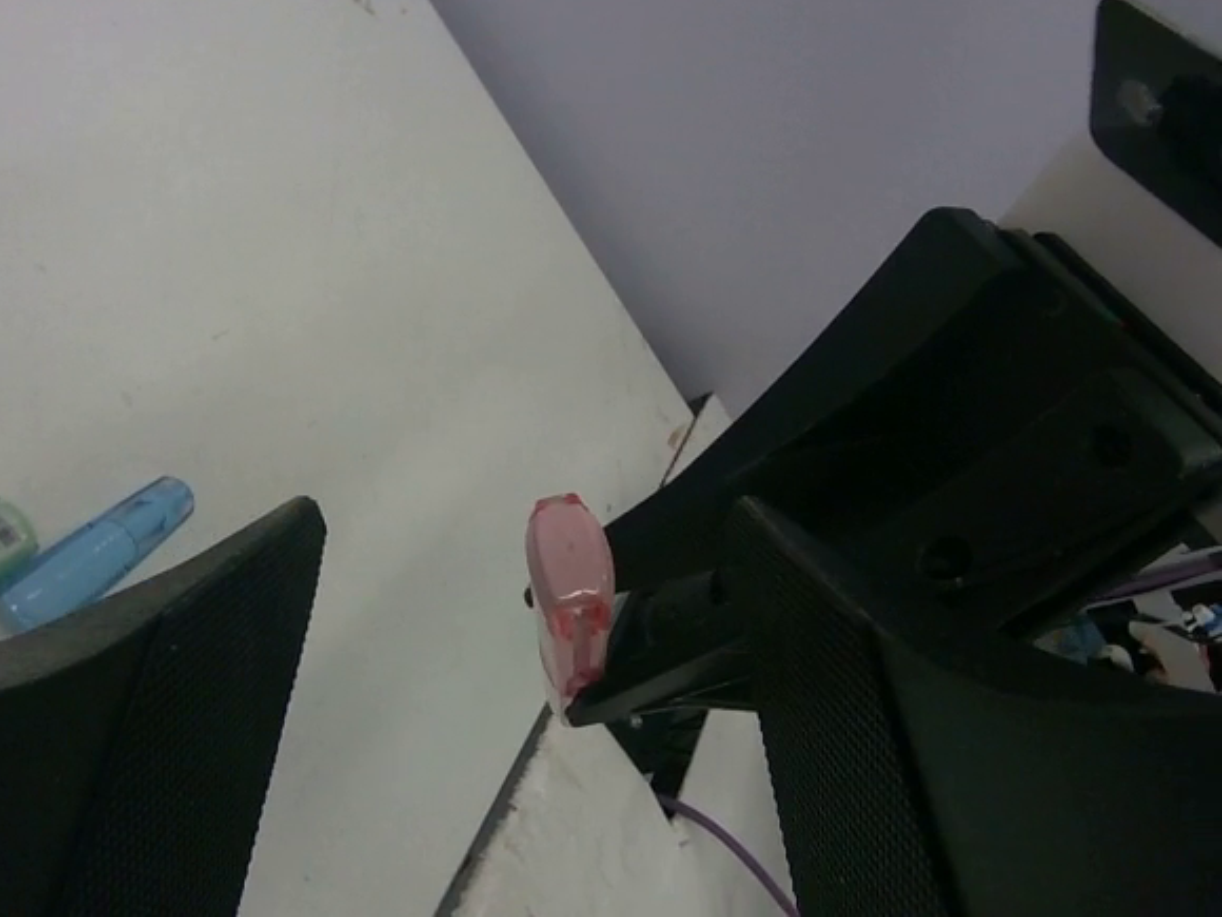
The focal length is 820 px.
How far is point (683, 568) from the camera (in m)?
0.18
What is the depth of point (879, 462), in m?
0.18
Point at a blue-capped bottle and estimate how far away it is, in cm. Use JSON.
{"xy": [76, 570], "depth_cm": 29.8}
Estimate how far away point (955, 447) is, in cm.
16.5
